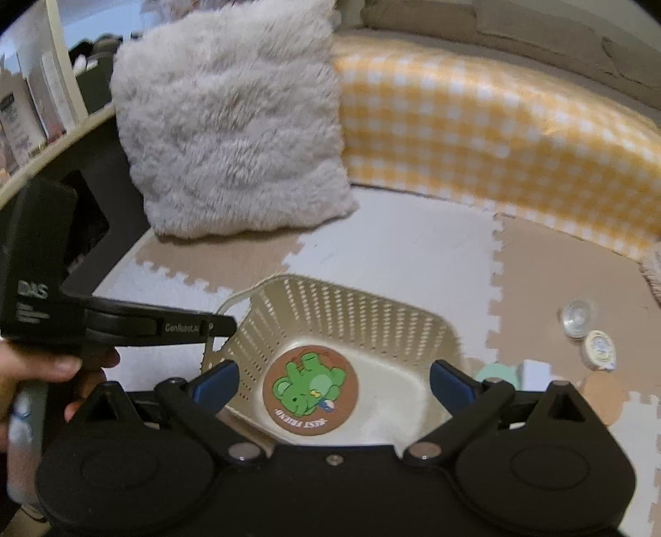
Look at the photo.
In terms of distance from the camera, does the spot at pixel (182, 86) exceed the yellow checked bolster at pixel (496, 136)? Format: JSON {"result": false}
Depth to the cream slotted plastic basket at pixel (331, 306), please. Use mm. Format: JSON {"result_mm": 297}
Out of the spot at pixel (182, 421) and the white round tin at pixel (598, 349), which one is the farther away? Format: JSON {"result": "white round tin at pixel (598, 349)"}
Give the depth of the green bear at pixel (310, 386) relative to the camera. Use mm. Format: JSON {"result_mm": 299}
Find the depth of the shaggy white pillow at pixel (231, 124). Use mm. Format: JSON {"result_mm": 344}
